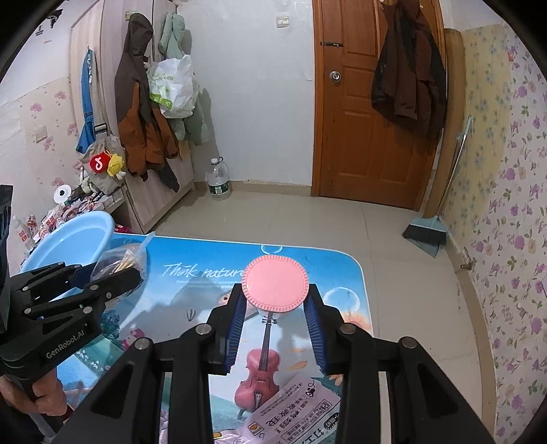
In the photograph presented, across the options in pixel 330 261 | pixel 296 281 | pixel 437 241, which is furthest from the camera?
pixel 437 241

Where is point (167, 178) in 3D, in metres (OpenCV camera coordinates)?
(-0.720, -0.373, 1.255)

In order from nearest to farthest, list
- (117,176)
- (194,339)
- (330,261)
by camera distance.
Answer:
1. (194,339)
2. (330,261)
3. (117,176)

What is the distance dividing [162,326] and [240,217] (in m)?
1.196

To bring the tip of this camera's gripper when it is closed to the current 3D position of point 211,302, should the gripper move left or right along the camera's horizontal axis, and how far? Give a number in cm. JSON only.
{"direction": "left", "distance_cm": 8.3}

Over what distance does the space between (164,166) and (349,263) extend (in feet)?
3.798

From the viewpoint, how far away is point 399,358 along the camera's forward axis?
58mm

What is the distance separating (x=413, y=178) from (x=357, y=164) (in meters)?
0.458

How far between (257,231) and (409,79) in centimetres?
130.8

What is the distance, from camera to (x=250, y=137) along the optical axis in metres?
1.398

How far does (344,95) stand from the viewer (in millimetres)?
1060

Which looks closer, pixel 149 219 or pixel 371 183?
pixel 149 219

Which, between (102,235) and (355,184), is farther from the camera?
(355,184)

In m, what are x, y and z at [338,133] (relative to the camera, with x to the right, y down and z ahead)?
(0.429, -0.660, 1.234)

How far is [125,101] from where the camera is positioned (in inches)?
26.36

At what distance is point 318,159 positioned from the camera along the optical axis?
4.541ft

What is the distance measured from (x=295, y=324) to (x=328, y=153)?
4.368 ft

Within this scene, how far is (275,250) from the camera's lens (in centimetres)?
34.0

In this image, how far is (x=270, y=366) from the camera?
7.50 inches

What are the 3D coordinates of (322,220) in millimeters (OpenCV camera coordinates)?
(314, -83, 1332)

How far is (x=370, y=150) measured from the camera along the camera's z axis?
124.1 centimetres

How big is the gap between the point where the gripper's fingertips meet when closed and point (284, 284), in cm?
2.5

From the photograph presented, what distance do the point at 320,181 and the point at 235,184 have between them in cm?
67.2

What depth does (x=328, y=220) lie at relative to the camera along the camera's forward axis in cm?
133.6

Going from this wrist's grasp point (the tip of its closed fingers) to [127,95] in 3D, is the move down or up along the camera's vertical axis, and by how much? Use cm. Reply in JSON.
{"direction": "up", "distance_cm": 70.0}

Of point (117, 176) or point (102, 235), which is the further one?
point (117, 176)

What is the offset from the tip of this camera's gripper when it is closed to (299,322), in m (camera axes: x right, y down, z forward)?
(0.030, 0.070, 0.105)
